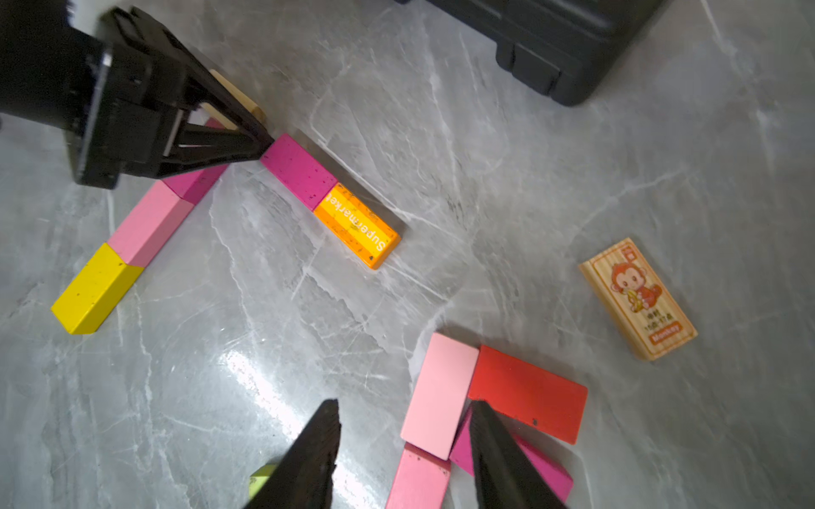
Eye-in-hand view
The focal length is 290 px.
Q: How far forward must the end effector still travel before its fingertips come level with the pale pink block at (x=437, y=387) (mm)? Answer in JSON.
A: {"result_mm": 57}
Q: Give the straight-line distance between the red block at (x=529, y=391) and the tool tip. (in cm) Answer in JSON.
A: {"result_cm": 10.0}
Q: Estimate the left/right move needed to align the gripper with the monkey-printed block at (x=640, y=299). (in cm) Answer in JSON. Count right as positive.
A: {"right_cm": 13.3}
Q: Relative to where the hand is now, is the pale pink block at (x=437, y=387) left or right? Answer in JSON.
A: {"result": "right"}
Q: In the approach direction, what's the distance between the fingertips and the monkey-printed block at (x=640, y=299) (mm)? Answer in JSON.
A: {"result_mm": 74}
